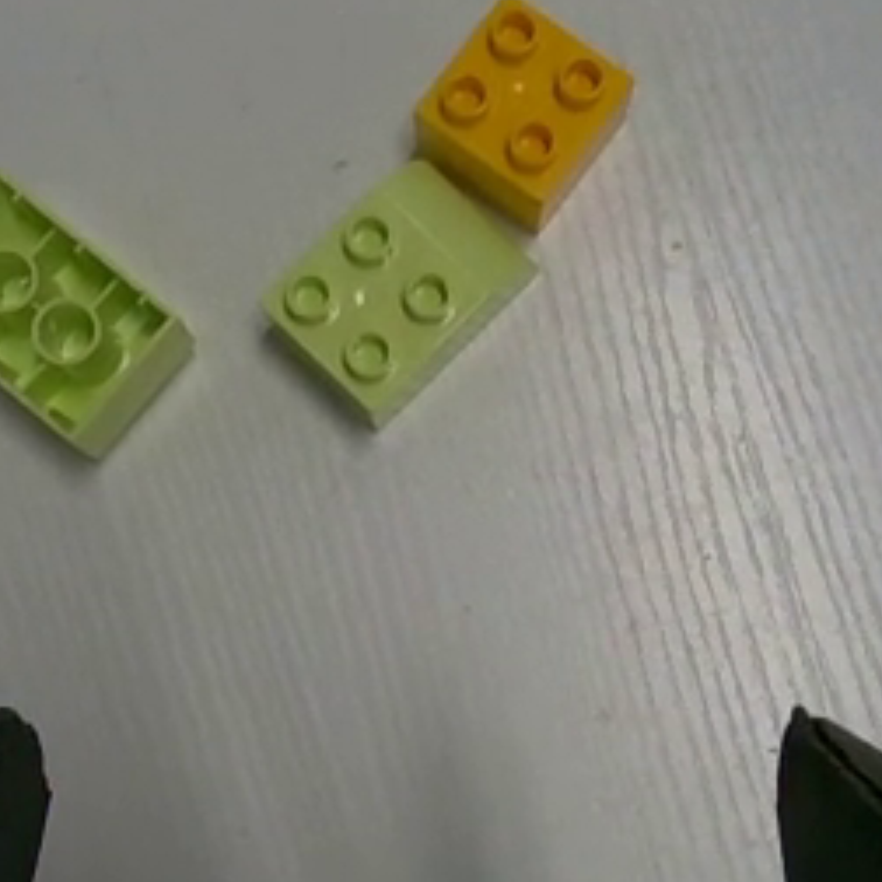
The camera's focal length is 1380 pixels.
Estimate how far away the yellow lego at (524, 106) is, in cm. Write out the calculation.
Real span ≈ 3.5 cm
Opposite edges: (466, 184), (576, 38)
Span in pixels = sqrt((576 - 466)^2 + (184 - 38)^2) = 183 px
Distance from the camera = focal length * real span / span in pixels = 1380 * 3.5 / 183 = 26.4 cm
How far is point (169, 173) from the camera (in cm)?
28.6
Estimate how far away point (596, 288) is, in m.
0.284
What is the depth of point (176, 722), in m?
0.277
